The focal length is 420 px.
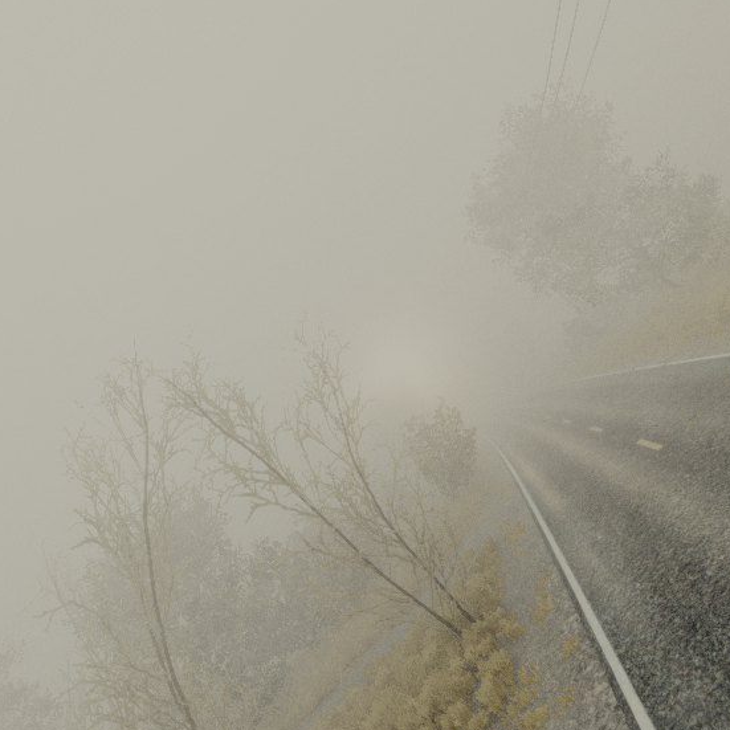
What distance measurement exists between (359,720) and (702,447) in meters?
11.7

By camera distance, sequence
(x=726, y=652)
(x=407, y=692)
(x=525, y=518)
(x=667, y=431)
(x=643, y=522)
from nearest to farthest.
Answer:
1. (x=726, y=652)
2. (x=643, y=522)
3. (x=667, y=431)
4. (x=407, y=692)
5. (x=525, y=518)

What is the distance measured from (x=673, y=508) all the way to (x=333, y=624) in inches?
887

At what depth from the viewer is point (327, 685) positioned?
18318mm

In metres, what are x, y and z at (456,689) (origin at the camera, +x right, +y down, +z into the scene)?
(1.99, 7.03, 9.61)

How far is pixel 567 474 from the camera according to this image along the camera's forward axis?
14.7 meters

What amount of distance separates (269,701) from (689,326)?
79.8 feet

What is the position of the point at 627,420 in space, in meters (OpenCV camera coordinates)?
(8.68, 1.80, 14.17)

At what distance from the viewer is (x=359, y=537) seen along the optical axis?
95.4 feet

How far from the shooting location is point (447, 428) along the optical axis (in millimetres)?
26678

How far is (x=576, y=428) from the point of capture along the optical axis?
1842 centimetres

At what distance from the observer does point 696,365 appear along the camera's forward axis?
533 inches

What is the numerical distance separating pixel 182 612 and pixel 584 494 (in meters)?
17.7

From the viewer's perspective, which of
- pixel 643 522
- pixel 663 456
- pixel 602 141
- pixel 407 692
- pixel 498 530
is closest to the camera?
pixel 643 522

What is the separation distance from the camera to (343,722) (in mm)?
12495

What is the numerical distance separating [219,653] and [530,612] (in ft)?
52.1

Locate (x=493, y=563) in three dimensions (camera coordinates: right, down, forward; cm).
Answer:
(420, 644, 1421)

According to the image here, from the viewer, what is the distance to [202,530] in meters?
23.2

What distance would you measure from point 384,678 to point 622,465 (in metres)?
9.69

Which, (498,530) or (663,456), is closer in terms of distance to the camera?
(663,456)

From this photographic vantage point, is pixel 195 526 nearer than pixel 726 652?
No

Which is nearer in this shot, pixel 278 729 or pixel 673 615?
pixel 673 615

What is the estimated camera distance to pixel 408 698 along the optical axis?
10.9 meters
